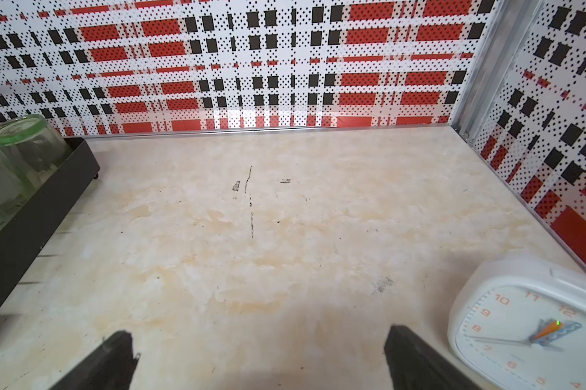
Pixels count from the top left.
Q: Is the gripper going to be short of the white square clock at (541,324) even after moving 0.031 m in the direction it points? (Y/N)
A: Y.
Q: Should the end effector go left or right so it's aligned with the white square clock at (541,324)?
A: Confirmed: right.
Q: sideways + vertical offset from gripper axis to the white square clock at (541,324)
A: Move 0.194 m right and 0.063 m down.
